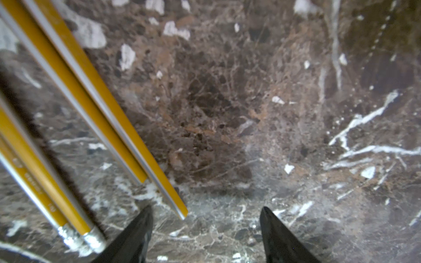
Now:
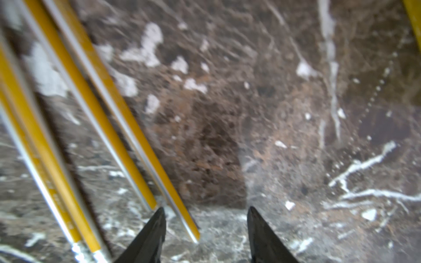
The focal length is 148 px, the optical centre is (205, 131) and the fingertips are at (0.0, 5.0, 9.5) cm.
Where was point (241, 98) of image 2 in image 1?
[231, 45]
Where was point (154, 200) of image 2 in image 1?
[143, 174]
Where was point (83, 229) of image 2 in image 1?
[68, 211]
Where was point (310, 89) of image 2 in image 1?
[309, 30]
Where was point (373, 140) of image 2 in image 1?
[375, 90]
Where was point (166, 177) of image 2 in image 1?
[145, 149]
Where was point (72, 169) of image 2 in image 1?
[43, 144]
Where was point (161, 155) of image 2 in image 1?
[145, 120]
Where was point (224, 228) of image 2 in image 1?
[222, 198]
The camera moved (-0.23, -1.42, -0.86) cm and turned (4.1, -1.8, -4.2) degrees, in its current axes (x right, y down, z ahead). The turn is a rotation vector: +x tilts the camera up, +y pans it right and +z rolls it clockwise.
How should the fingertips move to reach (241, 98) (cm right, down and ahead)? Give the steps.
In image 1: (231, 45)
Lens distortion: small
Corrected for the turn = (231, 45) rotated by (-4.1, 1.8, 4.2) degrees = (240, 60)
Parallax in y = 60 - 98 = -38 px
Pixels from centre = 60 - 131 = -71 px
Depth = (focal length * move down - pixels from centre * move ahead) / parallax = (148 * (-1.42) - (-71) * (-0.86)) / (-38) = (-210.16 - 61.06) / (-38) = -271.22 / (-38) = 7.1 cm
Right of the camera = (x - centre x) * depth / focal length = (241 - 205) * 7.1 / 148 = 1.7 cm
Down from the camera = (y - centre y) * depth / focal length = (98 - 131) * 7.1 / 148 = -1.6 cm
From the fingertips = (right, down, depth) - fingertips = (1.7, -1.6, 7.1) - (0.0, 5.0, 9.5) = (1.7, -6.6, -2.4) cm
Is that point where the fingertips would close? no
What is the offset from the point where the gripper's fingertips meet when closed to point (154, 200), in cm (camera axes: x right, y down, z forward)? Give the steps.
In image 1: (143, 174)
Lens distortion: small
Corrected for the turn = (143, 174) rotated by (-4.1, 1.8, 4.2) degrees = (144, 181)
Parallax in y = 181 - 200 = -19 px
Pixels from centre = 181 - 131 = 50 px
Depth = (focal length * move down - pixels from centre * move ahead) / parallax = (148 * (-1.42) - 50 * (-0.86)) / (-19) = (-210.16 - (-43)) / (-19) = -167.16 / (-19) = 8.8 cm
Right of the camera ≈ -3.0 cm
Down from the camera ≈ 3.9 cm
From the fingertips = (right, down, depth) - fingertips = (-3.0, 3.9, 8.8) - (0.0, 5.0, 9.5) = (-3.0, -1.1, -0.7) cm
Is that point where the fingertips would close? maybe
